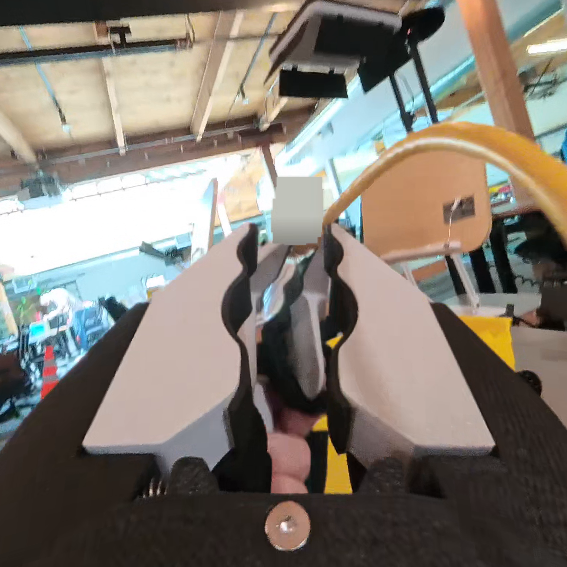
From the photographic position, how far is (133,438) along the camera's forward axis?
0.067m

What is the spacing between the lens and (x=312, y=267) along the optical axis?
0.605 feet

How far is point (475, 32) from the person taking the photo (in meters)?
2.692

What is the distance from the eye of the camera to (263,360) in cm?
22.9

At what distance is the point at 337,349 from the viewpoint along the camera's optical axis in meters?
0.083

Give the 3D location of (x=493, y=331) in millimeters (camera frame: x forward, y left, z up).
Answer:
(411, -227, -50)

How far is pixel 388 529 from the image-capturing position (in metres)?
0.051

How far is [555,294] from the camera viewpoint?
2.338ft

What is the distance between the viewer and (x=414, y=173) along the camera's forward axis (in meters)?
0.818

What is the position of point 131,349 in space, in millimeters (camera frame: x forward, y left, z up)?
(84, 32, -14)

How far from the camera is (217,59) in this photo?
433.2 centimetres
